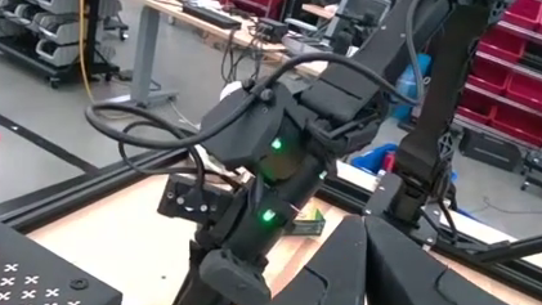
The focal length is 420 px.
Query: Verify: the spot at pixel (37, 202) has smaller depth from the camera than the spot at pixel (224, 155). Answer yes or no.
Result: No
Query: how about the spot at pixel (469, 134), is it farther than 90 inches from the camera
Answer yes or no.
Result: Yes
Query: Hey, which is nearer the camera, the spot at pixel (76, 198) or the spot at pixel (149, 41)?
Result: The spot at pixel (76, 198)
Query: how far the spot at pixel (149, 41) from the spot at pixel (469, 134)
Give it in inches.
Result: 112.2 inches
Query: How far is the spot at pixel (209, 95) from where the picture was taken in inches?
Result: 133.4 inches
